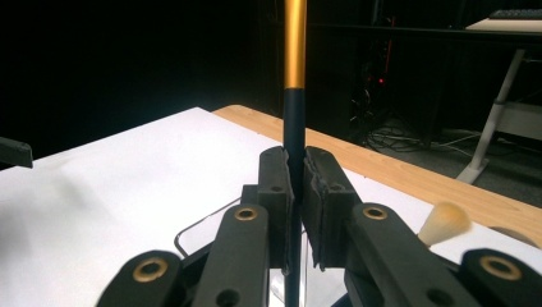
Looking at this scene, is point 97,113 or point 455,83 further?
point 455,83

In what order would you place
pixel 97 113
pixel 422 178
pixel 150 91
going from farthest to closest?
pixel 150 91 > pixel 97 113 > pixel 422 178

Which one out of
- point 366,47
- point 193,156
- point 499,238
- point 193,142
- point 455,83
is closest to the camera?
point 499,238

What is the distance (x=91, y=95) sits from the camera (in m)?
0.690

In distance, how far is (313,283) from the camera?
0.158m

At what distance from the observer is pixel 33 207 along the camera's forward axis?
332 mm

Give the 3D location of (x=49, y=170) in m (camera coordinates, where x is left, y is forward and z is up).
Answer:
(0.323, 0.403, -0.026)

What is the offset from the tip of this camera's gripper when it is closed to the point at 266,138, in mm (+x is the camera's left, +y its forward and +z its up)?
(16, 352, 31)

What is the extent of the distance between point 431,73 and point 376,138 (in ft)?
1.742

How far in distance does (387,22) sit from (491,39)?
1088 mm

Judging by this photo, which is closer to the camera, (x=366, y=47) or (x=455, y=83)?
(x=455, y=83)

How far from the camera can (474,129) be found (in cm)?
152.7

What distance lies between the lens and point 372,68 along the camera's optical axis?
1.839m

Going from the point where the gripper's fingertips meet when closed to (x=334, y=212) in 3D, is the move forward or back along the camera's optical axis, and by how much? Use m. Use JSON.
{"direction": "back", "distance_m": 0.040}

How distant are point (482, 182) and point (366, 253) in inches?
66.64

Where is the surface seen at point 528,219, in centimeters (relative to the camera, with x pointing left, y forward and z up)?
(-28.4, 30.4, -7.3)

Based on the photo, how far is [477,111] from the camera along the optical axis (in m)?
1.485

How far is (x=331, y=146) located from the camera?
0.462m

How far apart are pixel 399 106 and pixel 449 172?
0.519 meters

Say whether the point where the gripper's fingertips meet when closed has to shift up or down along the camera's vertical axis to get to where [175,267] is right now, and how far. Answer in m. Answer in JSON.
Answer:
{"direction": "down", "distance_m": 0.016}

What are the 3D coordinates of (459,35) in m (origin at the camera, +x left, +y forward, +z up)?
(-0.564, 0.823, 0.352)

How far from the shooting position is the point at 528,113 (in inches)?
48.22

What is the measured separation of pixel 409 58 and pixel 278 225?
73.01 inches

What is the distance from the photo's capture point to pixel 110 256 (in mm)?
266

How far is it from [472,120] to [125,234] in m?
1.777

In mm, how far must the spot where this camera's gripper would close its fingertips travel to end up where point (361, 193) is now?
241

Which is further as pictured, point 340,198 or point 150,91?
point 150,91
